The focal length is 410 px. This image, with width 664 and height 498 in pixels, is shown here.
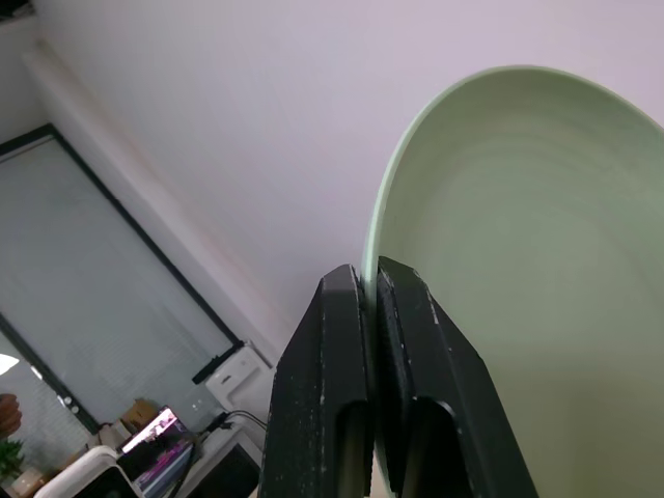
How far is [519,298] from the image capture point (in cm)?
13.5

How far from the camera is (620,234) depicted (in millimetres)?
158

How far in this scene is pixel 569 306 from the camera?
140mm

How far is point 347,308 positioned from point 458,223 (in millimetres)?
72

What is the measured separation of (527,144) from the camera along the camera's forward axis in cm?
14.6

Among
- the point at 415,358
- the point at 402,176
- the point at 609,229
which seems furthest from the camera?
the point at 609,229

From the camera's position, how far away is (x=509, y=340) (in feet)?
0.421

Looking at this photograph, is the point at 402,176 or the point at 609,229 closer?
the point at 402,176

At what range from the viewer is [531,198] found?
14.7 cm

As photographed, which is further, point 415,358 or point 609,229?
point 609,229

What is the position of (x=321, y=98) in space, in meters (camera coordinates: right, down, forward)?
(-0.012, -0.307, 0.836)

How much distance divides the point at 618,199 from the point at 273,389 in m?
0.161

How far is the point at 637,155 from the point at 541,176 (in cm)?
4.3

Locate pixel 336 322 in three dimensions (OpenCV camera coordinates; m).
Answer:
(0.002, 0.013, 0.070)

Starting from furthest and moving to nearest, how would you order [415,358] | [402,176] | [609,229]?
[609,229]
[402,176]
[415,358]

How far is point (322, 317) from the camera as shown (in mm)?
72

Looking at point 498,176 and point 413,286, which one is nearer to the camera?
point 413,286

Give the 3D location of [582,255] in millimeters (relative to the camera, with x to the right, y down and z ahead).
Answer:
(94, 3, 150)

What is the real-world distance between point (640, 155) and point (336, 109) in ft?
2.365

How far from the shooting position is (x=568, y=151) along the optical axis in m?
0.153

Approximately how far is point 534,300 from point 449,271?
0.114ft

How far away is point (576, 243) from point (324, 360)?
129 mm

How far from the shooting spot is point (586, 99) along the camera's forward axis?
0.148 metres
